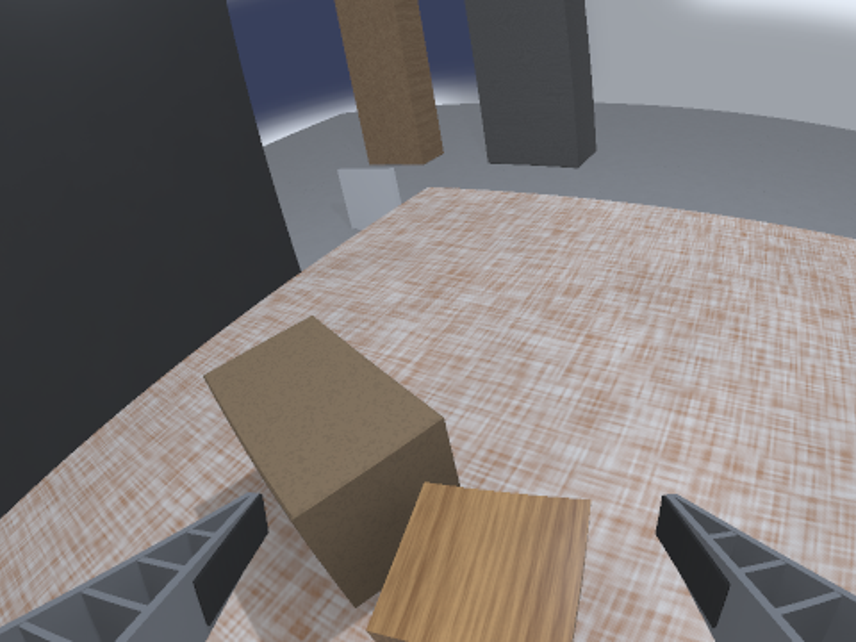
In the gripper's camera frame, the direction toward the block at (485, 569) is down.
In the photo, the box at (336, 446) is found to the left of the gripper.
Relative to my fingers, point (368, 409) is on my left.
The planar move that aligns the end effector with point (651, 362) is 8.9 centimeters right and 0.6 centimeters up.
